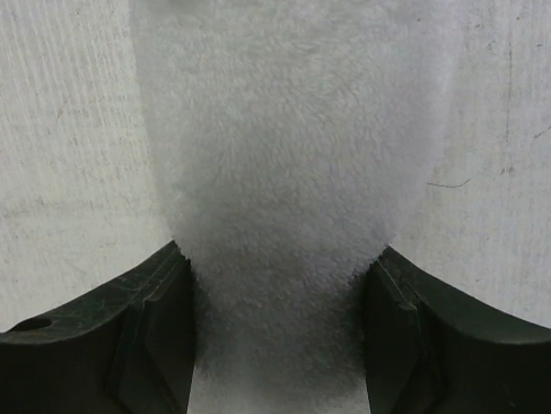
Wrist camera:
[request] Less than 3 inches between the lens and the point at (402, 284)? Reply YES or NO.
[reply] NO.
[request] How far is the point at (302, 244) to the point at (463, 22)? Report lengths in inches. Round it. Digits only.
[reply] 4
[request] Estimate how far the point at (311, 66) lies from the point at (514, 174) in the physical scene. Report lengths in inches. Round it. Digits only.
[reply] 5
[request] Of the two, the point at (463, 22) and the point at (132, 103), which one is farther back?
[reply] point at (132, 103)
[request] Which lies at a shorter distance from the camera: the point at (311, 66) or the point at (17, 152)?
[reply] point at (311, 66)
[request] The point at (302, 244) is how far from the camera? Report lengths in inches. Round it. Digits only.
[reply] 4
